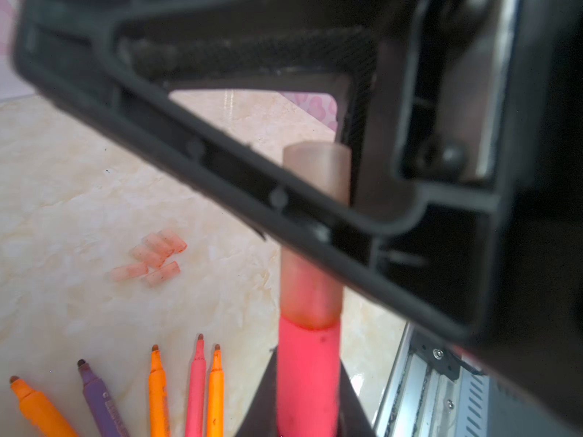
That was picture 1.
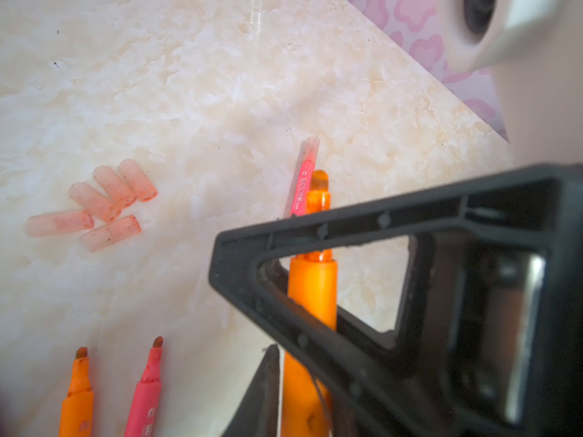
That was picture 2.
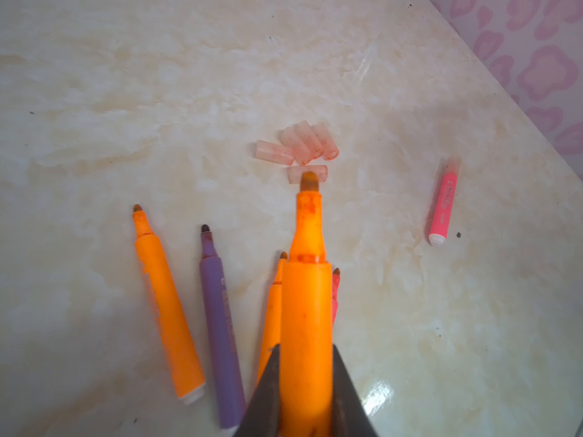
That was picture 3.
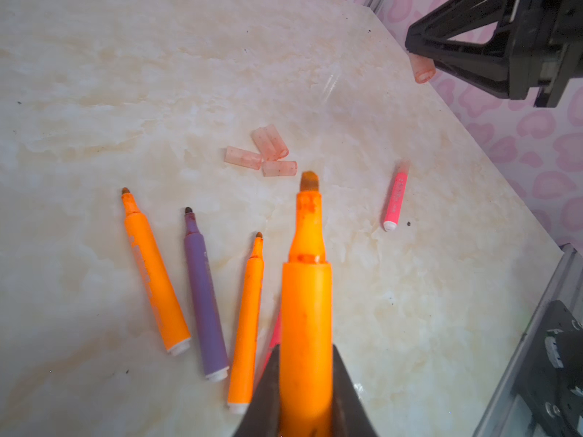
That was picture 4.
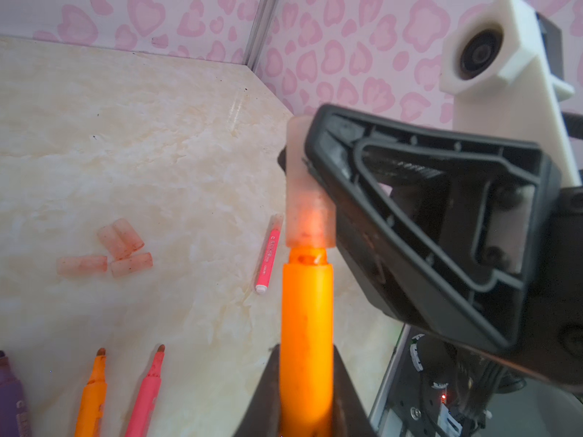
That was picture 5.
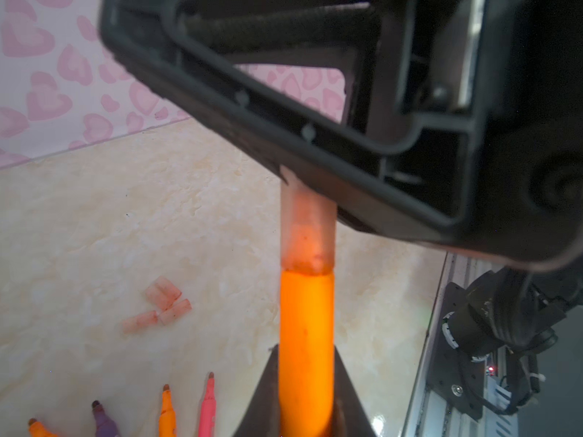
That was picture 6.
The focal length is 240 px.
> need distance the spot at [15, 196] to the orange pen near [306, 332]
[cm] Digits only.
56.0
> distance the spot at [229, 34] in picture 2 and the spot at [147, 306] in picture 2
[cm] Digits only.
33.9
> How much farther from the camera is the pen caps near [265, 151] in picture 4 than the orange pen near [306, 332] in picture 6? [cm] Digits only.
20.1
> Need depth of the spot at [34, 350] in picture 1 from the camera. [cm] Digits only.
25.0
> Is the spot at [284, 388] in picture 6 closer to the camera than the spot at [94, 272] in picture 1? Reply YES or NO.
YES
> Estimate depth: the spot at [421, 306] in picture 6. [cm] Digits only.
41.0
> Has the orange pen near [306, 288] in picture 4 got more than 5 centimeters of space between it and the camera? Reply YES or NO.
YES
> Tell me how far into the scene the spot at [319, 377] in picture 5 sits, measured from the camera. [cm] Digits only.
6.5
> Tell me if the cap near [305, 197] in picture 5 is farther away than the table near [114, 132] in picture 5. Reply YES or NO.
NO
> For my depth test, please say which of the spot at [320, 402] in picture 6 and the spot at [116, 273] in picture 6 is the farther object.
spot at [116, 273] in picture 6
